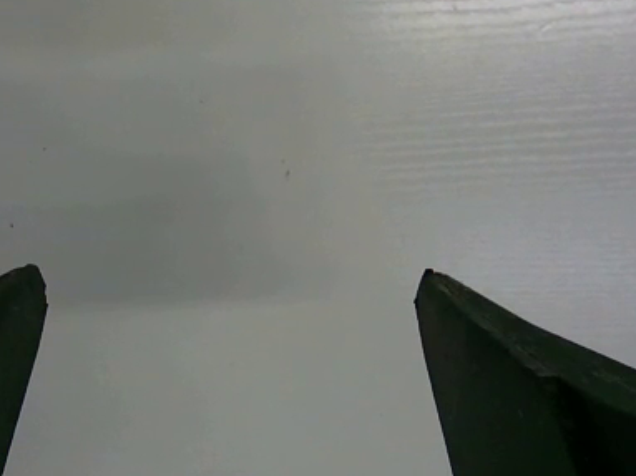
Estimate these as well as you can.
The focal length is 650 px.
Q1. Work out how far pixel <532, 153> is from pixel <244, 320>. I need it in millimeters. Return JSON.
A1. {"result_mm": 139}

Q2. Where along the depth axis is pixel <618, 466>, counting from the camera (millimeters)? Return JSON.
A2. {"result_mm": 72}

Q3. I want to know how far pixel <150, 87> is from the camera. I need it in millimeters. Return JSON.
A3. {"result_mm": 250}

